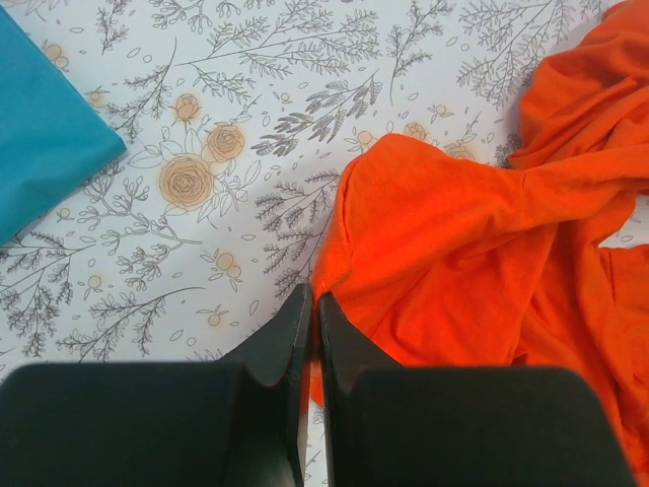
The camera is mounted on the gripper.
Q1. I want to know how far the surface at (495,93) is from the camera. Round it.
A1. About 31 centimeters

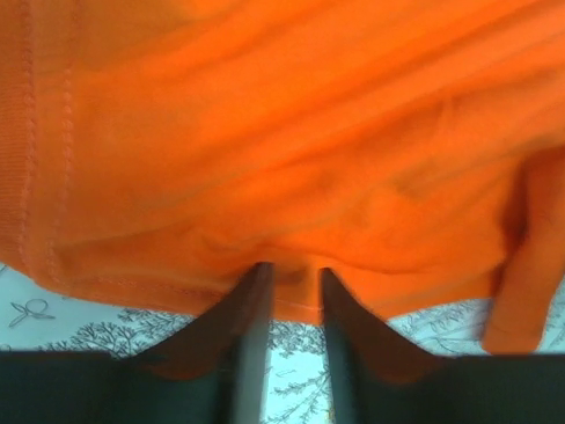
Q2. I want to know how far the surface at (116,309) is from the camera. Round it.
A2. About 15 centimeters

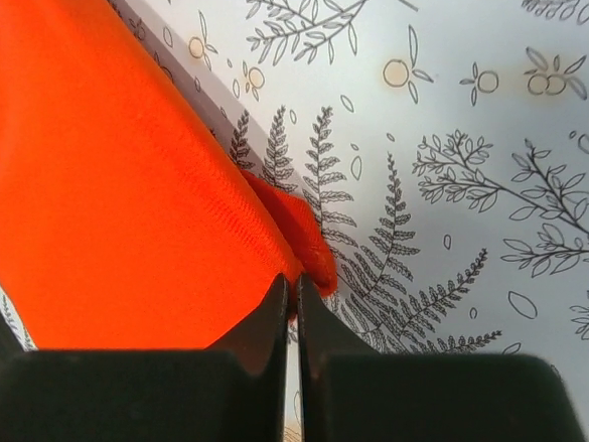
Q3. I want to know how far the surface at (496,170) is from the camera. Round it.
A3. About 12 centimeters

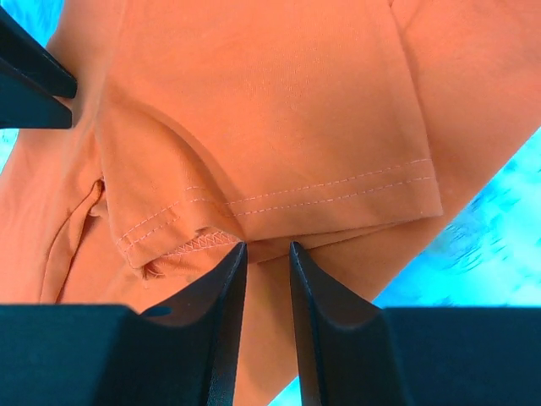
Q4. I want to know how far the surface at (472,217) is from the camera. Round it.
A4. About 13 centimeters

